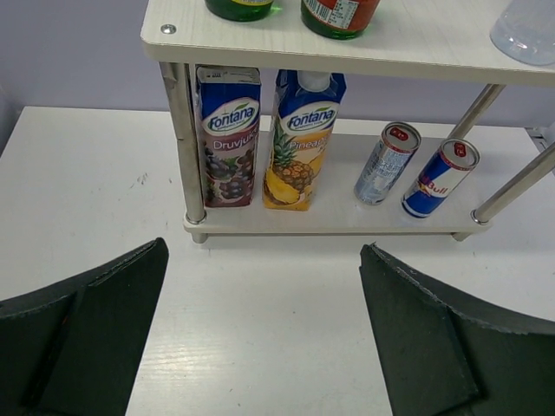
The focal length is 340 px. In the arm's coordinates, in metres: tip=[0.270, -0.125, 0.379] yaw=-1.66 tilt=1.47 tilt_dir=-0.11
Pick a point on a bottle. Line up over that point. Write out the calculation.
Bottle: at (523, 34)
Going straight down, the gripper lands at: (231, 374)
Gap right in the image: about 0.217 m
Gap up in the image: about 0.221 m
Image right, in the arm's axes = (cos(yaw), sin(yaw)) = (cos(-1.66), sin(-1.66)) = (-0.089, -0.996)
Image up, in the arm's axes = (-sin(yaw), cos(yaw)) = (0.996, -0.089)
Move = gap right * image right + gap up * image up = 0.217 * (-0.089, -0.996) + 0.221 * (0.996, -0.089) = (0.201, -0.236) m
Target = tip + move = (0.270, -0.125) + (0.201, -0.236) = (0.471, -0.361) m
Length of the move = sqrt(0.201^2 + (-0.236)^2) = 0.310 m
Lined up to begin with (within 0.02 m)? 0.310 >= 0.02, so no
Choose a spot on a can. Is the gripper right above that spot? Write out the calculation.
Can: at (397, 145)
Going straight down, the gripper lands at: (231, 374)
Gap right in the image: about 0.187 m
Gap up in the image: about 0.250 m
Image right, in the arm's axes = (cos(yaw), sin(yaw)) = (cos(-1.66), sin(-1.66)) = (-0.089, -0.996)
Image up, in the arm's axes = (-sin(yaw), cos(yaw)) = (0.996, -0.089)
Move = gap right * image right + gap up * image up = 0.187 * (-0.089, -0.996) + 0.250 * (0.996, -0.089) = (0.232, -0.209) m
Target = tip + move = (0.270, -0.125) + (0.232, -0.209) = (0.502, -0.334) m
Length of the move = sqrt(0.232^2 + (-0.209)^2) = 0.312 m
Lined up (within 0.02 m)? 0.312 >= 0.02, so no
